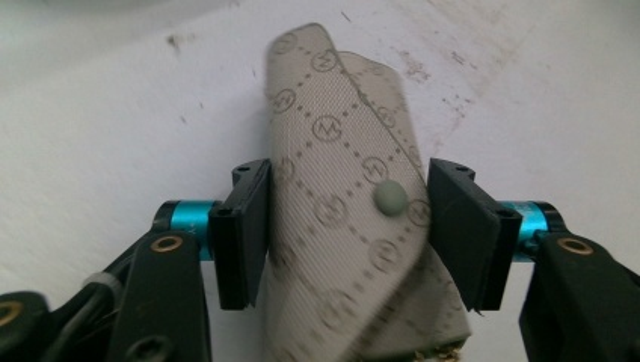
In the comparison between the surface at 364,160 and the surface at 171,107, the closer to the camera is the surface at 364,160.
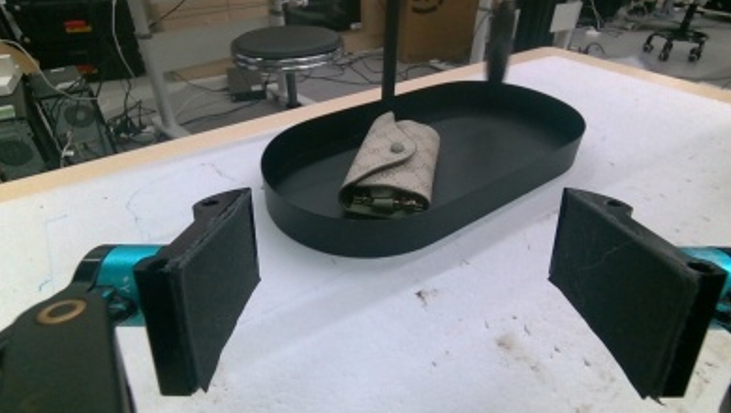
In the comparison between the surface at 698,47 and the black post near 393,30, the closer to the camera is the black post near 393,30.
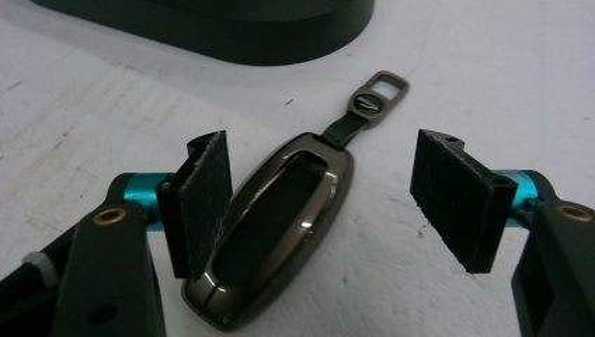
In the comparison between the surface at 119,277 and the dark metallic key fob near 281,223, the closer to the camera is the surface at 119,277.
